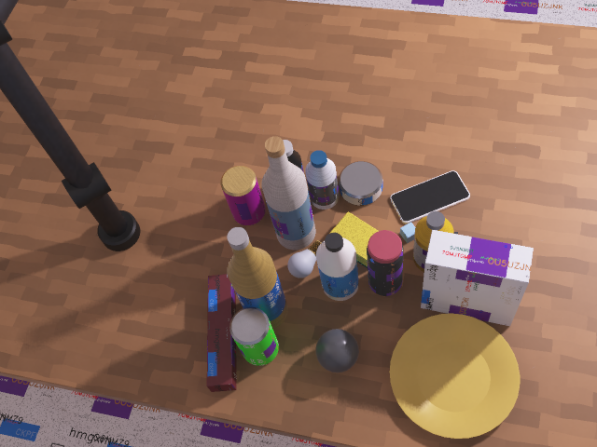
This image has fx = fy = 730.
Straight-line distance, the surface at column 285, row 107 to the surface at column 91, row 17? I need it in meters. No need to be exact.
0.6
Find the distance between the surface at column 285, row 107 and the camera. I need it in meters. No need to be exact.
1.5
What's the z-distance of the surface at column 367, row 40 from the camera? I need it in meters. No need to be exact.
1.6
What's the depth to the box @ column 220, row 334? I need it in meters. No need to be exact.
1.3
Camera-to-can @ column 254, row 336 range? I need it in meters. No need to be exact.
1.2
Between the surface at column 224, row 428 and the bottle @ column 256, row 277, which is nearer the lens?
bottle @ column 256, row 277
